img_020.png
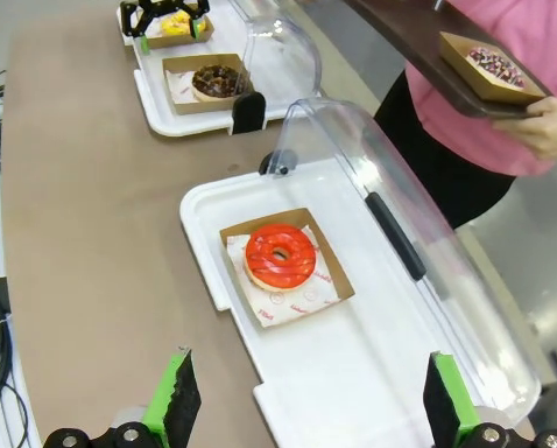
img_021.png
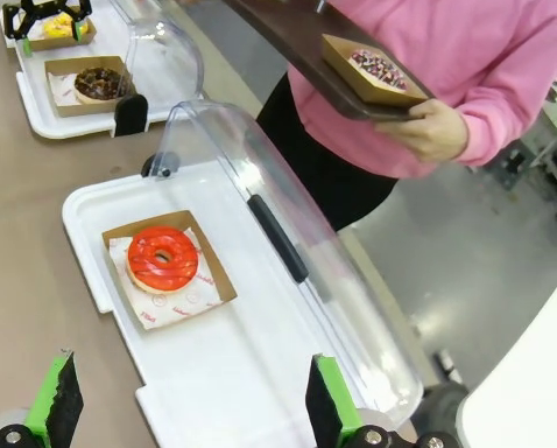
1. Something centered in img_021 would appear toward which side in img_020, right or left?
right
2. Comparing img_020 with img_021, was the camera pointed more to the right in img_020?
no
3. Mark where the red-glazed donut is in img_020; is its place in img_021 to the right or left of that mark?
left
